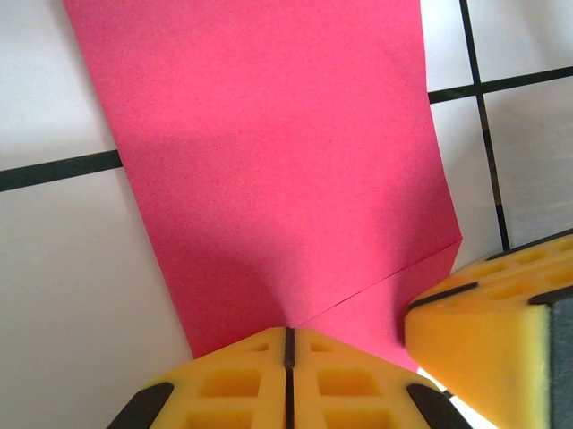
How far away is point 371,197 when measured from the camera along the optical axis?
108 mm

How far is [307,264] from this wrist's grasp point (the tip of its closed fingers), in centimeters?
2.2

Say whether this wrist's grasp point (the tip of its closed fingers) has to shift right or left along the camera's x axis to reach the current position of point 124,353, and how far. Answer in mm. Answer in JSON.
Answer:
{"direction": "left", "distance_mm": 38}

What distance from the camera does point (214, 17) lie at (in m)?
0.087

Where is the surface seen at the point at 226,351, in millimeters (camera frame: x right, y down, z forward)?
(-13, 30, 77)

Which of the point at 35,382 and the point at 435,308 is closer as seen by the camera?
the point at 35,382

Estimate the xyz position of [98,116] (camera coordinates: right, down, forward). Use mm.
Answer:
(-41, -22, 77)

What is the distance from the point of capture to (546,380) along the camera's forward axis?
7.6cm

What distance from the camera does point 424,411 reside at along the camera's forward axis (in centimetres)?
5.6

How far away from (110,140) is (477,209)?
121 mm

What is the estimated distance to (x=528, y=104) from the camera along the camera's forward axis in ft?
0.459

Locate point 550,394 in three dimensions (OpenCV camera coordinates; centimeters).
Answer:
(5.7, 3.9, 7.6)

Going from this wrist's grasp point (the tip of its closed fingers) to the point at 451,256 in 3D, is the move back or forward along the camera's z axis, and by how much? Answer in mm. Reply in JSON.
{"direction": "forward", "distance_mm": 29}

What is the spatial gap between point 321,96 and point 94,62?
5.7 cm

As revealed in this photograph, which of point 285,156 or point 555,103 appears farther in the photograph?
point 555,103

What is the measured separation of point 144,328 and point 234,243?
2.9cm

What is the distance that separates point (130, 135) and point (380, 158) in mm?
71

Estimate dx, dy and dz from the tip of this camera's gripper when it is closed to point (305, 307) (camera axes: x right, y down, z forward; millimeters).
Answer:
(4, -9, 5)

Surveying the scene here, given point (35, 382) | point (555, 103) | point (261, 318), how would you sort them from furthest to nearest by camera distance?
point (555, 103) > point (261, 318) > point (35, 382)

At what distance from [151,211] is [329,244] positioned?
0.049 meters

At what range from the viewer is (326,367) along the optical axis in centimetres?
7.1

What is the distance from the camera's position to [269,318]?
9.4 centimetres

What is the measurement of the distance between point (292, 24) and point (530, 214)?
0.119m

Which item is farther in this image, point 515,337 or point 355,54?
point 355,54

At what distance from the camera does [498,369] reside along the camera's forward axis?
0.082 m

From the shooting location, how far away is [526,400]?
78 mm

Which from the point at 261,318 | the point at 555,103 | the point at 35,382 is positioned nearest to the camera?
the point at 35,382
